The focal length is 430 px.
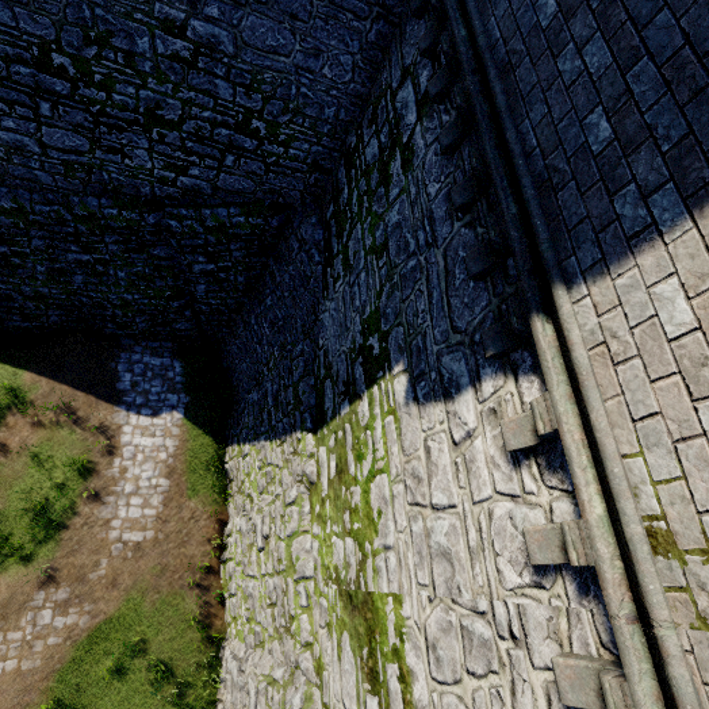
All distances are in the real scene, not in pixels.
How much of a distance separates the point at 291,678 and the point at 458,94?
36.1 feet

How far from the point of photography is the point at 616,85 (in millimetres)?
3082

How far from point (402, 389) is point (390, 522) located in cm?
203

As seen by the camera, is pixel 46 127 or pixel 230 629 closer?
pixel 46 127

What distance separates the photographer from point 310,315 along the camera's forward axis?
11.1m

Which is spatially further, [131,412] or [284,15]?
[131,412]

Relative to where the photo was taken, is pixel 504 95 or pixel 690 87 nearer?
pixel 690 87

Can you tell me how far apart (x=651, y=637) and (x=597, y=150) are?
10.7 ft

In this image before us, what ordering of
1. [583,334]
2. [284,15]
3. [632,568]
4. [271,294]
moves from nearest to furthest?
[632,568] → [583,334] → [284,15] → [271,294]

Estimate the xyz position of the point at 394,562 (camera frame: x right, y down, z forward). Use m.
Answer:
(0.59, 3.05, 6.21)

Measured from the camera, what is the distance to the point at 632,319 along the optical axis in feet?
9.09

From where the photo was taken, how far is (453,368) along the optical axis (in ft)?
17.6

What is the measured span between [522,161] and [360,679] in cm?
770

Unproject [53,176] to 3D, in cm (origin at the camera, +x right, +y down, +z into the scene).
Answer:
(-693, -409, 1042)

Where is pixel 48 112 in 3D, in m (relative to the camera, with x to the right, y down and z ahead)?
(-6.10, -4.80, 9.05)

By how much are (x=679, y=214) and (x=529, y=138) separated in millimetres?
1700

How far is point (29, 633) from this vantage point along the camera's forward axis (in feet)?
35.9

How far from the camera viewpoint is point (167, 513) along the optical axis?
13.1 meters

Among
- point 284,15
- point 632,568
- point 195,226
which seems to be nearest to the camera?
point 632,568

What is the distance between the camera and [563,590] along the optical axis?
3.57 metres

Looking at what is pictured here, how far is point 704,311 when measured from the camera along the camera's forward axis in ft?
7.83

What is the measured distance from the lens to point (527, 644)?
3857 mm

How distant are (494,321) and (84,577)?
42.6ft
